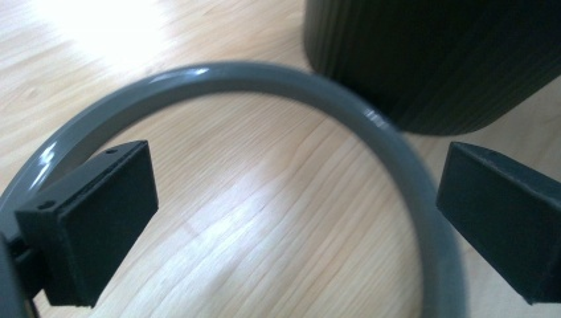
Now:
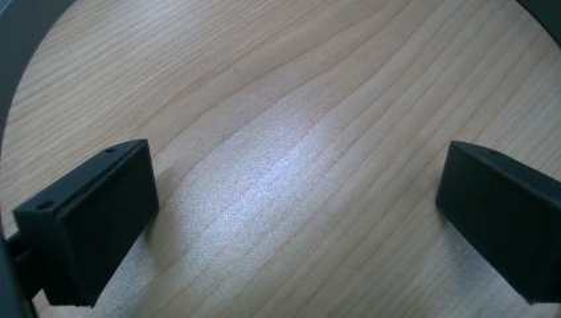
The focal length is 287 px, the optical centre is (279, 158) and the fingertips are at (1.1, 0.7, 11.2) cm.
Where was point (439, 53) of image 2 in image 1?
[322, 202]
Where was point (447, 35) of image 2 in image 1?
[329, 186]
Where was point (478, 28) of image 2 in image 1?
[349, 179]
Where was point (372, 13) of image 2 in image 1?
[278, 174]
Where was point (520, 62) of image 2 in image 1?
[373, 205]
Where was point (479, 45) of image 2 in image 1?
[349, 193]
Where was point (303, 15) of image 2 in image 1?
[233, 177]
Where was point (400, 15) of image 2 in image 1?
[297, 173]
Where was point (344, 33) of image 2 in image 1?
[259, 192]
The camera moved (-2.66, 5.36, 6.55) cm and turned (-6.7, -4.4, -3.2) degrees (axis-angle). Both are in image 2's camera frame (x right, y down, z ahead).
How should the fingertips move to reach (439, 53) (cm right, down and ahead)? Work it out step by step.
Same point in image 1: (322, 202)
Lens distortion: small
With the camera's turn undone = (322, 202) rotated by (6.7, 4.4, 3.2) degrees = (343, 171)
Disparity in y = 171 − 53 = 118 px
Pixels from centre = 171 − 158 = 13 px
Depth = (focal length × move down − pixels from centre × move ahead) ÷ disparity = (287 × 5.36 − 13 × 6.55) ÷ 118 = (1538.32 − 85.15) ÷ 118 = 1453.17 ÷ 118 = 12.3 cm
Right of the camera = (x − centre x) × depth ÷ focal length = (439 − 279) × 12.3 ÷ 287 = 6.9 cm
Down from the camera = (y − centre y) × depth ÷ focal length = (53 − 158) × 12.3 ÷ 287 = -4.5 cm
Offset = (right, down, depth) − fingertips = (6.9, -4.5, 12.3) − (1.1, 0.7, 11.2) = (5.8, -5.2, 1.1) cm
Between the fingers? no
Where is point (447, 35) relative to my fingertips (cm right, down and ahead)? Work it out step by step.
Same point in image 1: (329, 186)
Lens distortion: small
With the camera's turn undone = (329, 186) rotated by (6.7, 4.4, 3.2) degrees = (351, 156)
Disparity in y = 156 − 35 = 121 px
Pixels from centre = 156 − 158 = -2 px
Depth = (focal length × move down − pixels from centre × move ahead) ÷ disparity = (287 × 5.36 − (-2) × 6.55) ÷ 121 = (1538.32 − (-13.1)) ÷ 121 = 1551.42 ÷ 121 = 12.8 cm
Right of the camera = (x − centre x) × depth ÷ focal length = (447 − 279) × 12.8 ÷ 287 = 7.5 cm
Down from the camera = (y − centre y) × depth ÷ focal length = (35 − 158) × 12.8 ÷ 287 = -5.5 cm
Offset = (right, down, depth) − fingertips = (7.5, -5.5, 12.8) − (1.1, 0.7, 11.2) = (6.4, -6.2, 1.6) cm
Between the fingers? no
